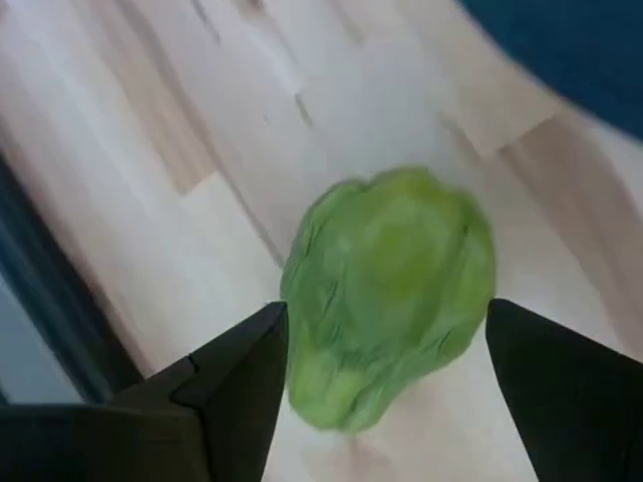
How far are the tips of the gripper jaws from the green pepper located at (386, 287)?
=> That's about 14 millimetres.
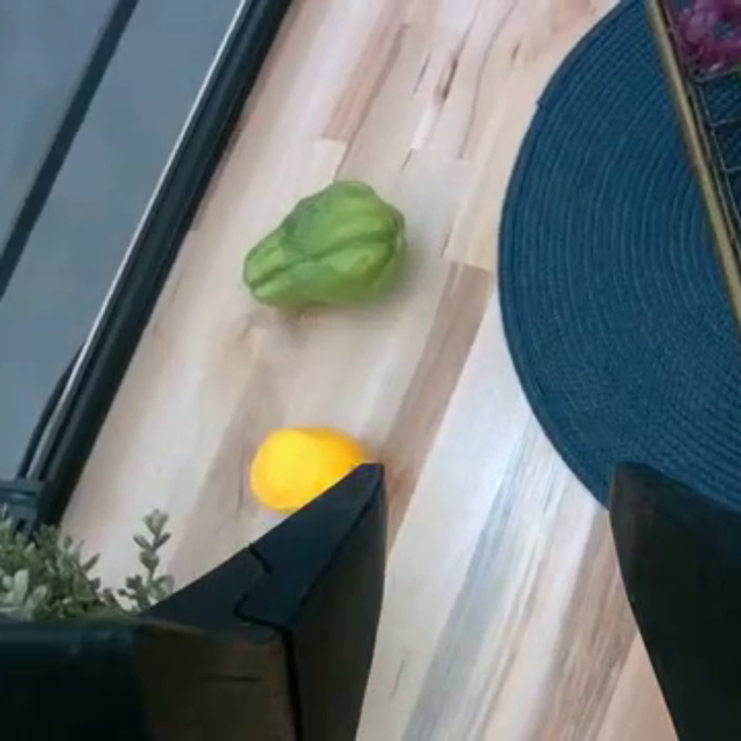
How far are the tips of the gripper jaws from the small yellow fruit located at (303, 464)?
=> That's about 252 millimetres.
